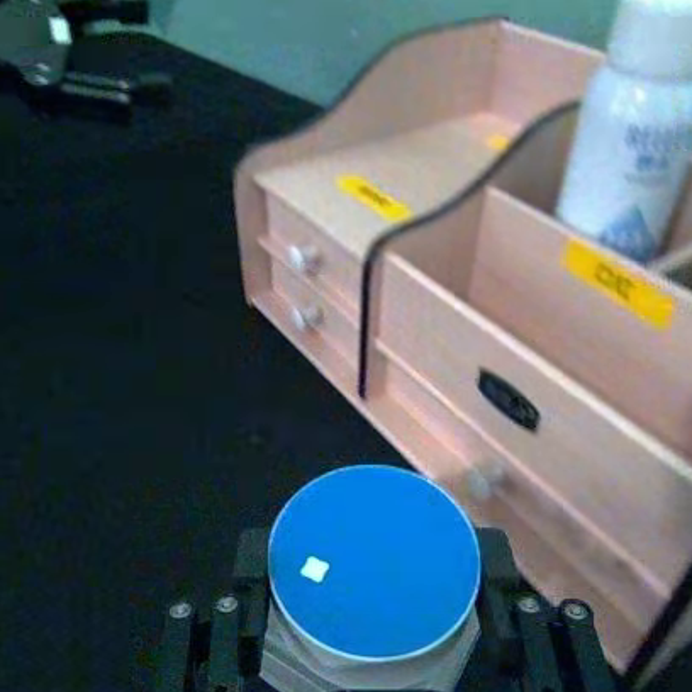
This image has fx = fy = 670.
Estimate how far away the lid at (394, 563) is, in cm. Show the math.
Actual size ≈ 4.5 cm
Endpoints: (270, 563), (479, 563)
Apparent size = 479 - 270 = 209 px
Depth = focal length × actual size / apparent size = 670 × 4.5 / 209 = 14.4 cm
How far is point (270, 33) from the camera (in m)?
0.676
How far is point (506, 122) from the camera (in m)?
0.415
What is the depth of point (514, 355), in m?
0.234
